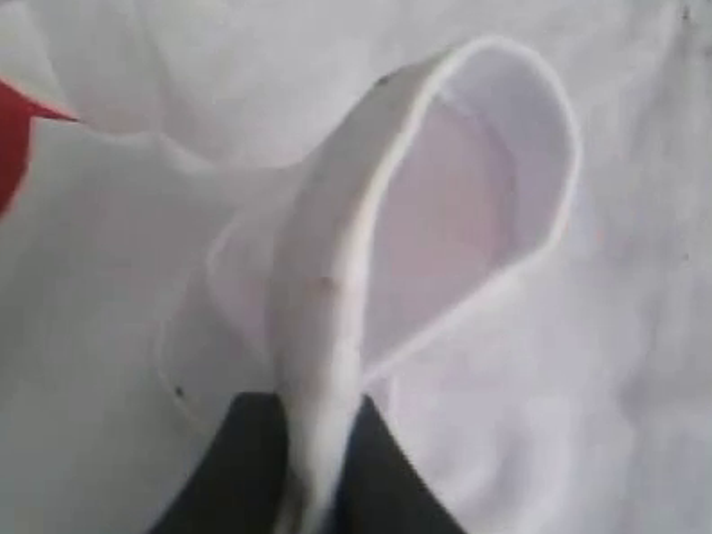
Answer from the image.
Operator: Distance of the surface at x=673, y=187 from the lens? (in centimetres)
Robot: 23.3 cm.
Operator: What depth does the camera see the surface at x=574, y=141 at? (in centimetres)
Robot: 23.7 cm.
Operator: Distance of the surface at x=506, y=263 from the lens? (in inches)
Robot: 9.2 in.
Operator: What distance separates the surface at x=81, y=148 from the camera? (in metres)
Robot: 0.253 m.
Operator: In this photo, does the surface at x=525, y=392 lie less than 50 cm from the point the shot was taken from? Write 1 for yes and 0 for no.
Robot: 1
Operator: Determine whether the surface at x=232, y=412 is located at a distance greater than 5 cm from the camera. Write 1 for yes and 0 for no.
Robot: 1
